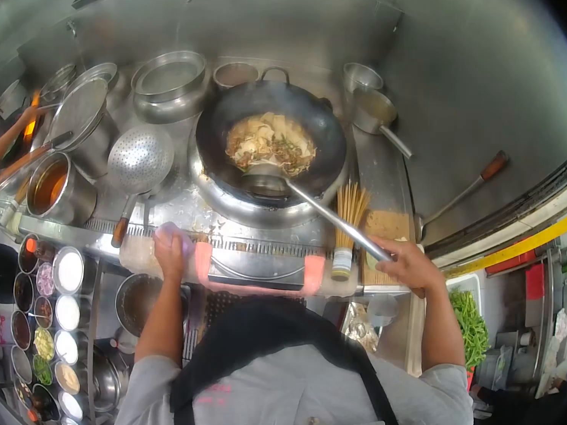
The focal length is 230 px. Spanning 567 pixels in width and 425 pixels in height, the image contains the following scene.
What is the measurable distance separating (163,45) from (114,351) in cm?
144.1

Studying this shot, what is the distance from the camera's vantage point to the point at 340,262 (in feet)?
1.98

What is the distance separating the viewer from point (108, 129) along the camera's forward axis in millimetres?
629

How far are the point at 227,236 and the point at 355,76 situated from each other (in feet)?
2.85

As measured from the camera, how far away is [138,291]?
2.498 ft

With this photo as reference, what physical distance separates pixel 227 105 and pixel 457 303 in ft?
3.91

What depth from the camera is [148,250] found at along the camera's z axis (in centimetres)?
57.5

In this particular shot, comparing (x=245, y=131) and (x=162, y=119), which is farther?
(x=162, y=119)

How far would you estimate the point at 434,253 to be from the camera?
1.854 feet

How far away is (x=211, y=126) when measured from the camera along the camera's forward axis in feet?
2.09

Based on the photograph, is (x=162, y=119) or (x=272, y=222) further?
(x=162, y=119)

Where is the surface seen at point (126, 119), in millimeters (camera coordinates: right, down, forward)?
(-749, -466, 883)

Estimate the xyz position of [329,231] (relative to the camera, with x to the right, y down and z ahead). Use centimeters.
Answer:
(14.7, 6.2, 74.3)

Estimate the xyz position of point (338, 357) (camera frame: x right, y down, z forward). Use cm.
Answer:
(7.5, 18.1, 24.9)

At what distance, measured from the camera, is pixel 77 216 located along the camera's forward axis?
59.6cm

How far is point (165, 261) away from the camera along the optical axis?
51.1 cm

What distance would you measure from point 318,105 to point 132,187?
2.230 ft

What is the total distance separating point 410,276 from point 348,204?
0.35 meters

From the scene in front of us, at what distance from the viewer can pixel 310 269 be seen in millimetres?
617

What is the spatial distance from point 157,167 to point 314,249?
1.918 ft
